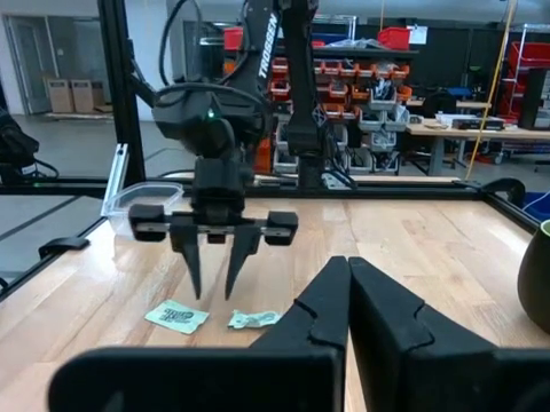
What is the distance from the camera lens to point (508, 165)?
3485mm

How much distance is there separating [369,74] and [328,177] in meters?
1.54

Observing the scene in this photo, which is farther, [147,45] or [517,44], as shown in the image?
[147,45]

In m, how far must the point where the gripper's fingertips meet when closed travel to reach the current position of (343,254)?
0.43

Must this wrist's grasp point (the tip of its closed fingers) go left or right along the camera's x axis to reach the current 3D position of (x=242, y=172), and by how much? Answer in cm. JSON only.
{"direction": "left", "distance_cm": 5.3}

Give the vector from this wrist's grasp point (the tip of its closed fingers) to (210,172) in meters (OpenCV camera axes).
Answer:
(-0.084, -0.053, 0.275)

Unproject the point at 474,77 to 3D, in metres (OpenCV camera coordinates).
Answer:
(1.964, -1.266, 3.481)

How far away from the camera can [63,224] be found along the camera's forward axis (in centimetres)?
275.9

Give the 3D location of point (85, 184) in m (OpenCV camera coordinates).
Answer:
(-0.374, -0.042, 0.770)

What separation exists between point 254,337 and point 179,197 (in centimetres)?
33.6

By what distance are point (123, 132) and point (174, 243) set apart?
15.90 inches

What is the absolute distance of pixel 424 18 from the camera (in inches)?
139.95

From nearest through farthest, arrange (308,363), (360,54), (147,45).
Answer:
(308,363)
(360,54)
(147,45)

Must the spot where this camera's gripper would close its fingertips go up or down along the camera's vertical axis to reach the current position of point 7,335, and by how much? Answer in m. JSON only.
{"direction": "down", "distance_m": 0.105}

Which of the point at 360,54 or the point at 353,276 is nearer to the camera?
the point at 353,276

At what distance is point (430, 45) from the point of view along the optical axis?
3417 millimetres

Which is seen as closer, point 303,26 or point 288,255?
point 288,255

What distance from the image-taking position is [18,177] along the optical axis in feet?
2.48

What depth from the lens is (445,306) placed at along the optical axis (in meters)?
0.41

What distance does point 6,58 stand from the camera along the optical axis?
489.7 cm

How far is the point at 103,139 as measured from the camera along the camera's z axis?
4.09m

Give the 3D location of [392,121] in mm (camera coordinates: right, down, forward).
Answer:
(694, -495, 2138)

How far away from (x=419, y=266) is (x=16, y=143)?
749 mm

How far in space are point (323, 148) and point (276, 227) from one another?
344 mm

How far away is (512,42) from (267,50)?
3.90 meters

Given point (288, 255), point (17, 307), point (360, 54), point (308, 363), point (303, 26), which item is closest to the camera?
point (308, 363)

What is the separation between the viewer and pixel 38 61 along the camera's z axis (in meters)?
4.96
